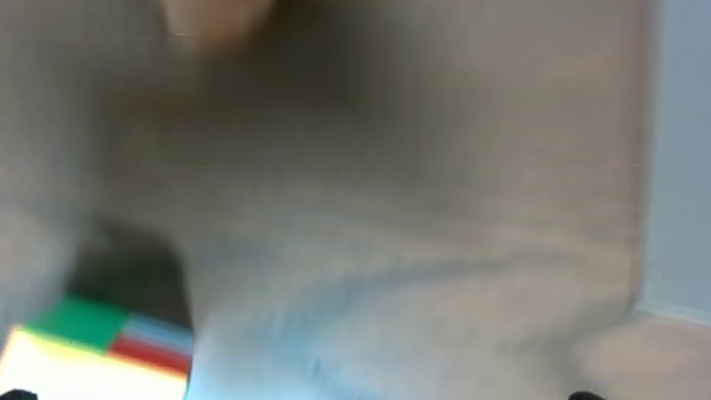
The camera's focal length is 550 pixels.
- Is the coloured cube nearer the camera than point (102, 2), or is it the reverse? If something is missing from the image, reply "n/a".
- The coloured cube
